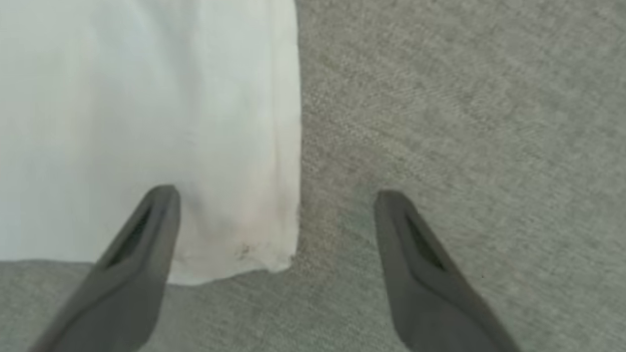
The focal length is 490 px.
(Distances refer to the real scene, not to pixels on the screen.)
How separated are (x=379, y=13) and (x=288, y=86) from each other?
25 mm

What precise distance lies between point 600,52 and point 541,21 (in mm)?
16

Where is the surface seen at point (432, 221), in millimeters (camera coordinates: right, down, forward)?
(28, 11, 124)

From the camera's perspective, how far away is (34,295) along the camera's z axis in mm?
119

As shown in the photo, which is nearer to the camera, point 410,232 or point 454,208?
point 410,232

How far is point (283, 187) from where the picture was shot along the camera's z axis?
0.378 ft

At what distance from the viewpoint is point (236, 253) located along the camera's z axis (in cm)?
11.8

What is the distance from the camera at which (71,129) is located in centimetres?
10.6

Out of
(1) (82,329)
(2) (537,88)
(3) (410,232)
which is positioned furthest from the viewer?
(2) (537,88)

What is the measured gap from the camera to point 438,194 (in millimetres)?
122

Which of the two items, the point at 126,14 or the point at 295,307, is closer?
the point at 126,14

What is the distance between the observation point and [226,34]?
3.99 inches

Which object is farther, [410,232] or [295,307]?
[295,307]

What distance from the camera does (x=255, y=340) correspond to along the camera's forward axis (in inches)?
5.04

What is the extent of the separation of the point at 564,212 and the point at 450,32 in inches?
2.09

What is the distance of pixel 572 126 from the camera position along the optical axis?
12.2cm

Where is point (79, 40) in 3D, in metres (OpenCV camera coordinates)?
(-0.050, -0.029, 0.101)

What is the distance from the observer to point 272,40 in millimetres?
104

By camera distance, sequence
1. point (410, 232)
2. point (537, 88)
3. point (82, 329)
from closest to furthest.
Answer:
point (82, 329) < point (410, 232) < point (537, 88)

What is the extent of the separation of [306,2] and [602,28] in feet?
0.221

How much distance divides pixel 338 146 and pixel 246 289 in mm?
42

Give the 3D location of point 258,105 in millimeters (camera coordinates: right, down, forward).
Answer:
(-12, -15, 107)
